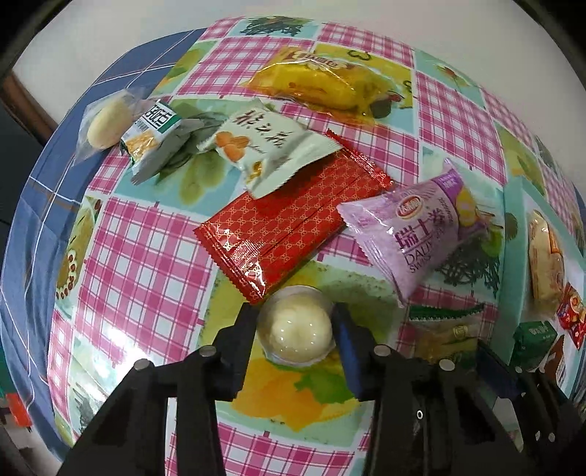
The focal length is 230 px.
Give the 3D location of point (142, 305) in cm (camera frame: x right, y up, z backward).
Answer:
(-13.3, -4.8, -16.4)

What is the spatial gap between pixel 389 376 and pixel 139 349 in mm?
200

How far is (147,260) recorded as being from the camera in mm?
171

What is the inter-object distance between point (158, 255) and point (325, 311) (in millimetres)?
149

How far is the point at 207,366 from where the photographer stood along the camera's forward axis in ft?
0.234

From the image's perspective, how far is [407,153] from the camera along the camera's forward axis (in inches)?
6.97

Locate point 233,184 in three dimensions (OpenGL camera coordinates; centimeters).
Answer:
(-5.0, 5.7, -18.2)

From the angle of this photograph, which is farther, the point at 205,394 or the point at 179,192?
the point at 179,192

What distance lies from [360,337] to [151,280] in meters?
0.172

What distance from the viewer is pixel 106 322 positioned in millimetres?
158

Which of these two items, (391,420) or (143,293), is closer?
(391,420)

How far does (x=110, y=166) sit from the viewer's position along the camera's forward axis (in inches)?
7.72

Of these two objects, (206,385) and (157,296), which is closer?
(206,385)

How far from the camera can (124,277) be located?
16.9 cm

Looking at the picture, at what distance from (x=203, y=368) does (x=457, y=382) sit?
9.2cm

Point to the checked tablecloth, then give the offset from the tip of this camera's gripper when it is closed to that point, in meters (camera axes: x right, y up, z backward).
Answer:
[147, 256], offset (-0.130, 0.030, -0.041)

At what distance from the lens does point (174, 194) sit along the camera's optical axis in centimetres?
18.2

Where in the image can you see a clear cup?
(297, 326)

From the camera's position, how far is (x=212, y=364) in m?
0.074
